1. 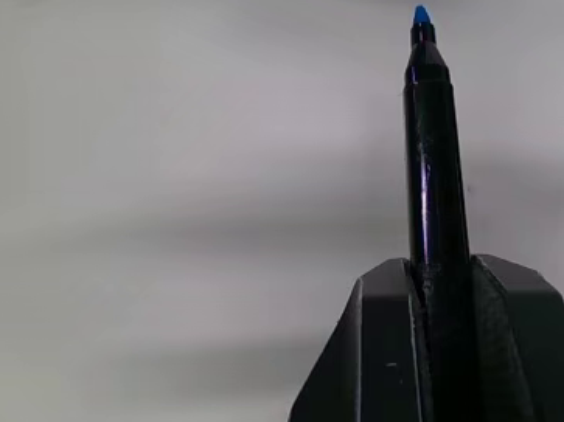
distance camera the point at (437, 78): 10.9 centimetres.
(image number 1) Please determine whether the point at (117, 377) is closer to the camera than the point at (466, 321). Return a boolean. False
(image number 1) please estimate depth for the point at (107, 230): 17.7 centimetres.
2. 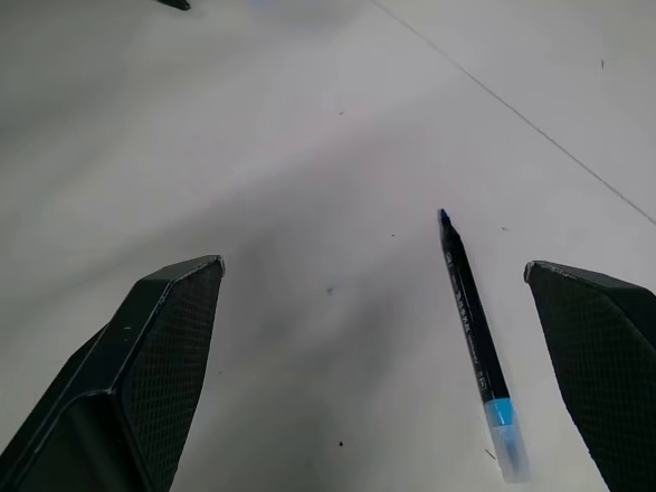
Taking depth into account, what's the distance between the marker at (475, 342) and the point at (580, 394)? 13.7 centimetres.
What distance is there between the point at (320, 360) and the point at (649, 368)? 14.6 centimetres.
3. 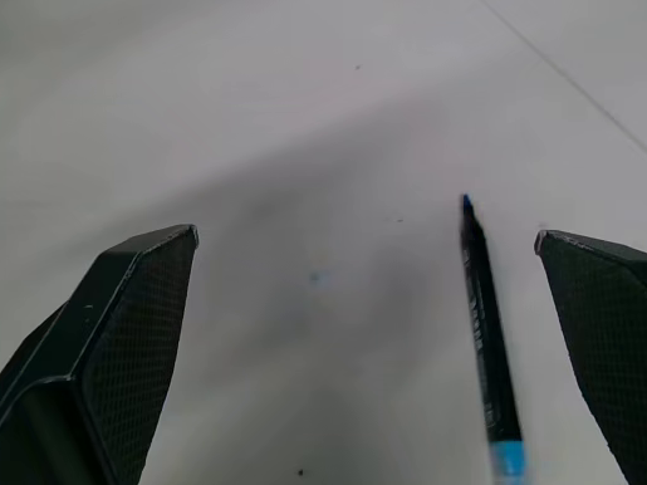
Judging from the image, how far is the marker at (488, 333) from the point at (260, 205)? 10.8 centimetres.
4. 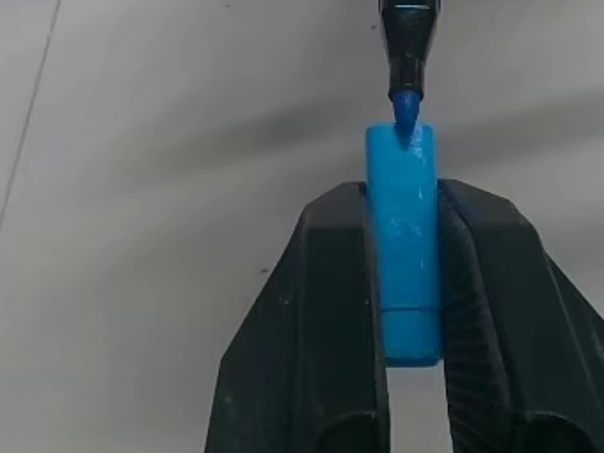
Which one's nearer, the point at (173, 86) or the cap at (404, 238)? The cap at (404, 238).
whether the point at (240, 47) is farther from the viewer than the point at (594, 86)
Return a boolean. True
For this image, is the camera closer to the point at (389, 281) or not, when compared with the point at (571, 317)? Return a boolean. False
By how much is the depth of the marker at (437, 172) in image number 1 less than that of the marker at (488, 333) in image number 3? 10.6 centimetres.
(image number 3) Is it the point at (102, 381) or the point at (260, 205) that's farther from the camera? The point at (260, 205).
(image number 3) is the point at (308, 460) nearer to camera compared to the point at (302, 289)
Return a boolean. True
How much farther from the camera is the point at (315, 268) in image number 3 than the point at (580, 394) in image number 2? 12.4 centimetres.
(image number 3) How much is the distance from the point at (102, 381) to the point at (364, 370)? 13.8 centimetres.
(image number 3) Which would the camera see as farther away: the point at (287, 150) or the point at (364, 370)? The point at (287, 150).
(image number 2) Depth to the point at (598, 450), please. 7.7 centimetres.
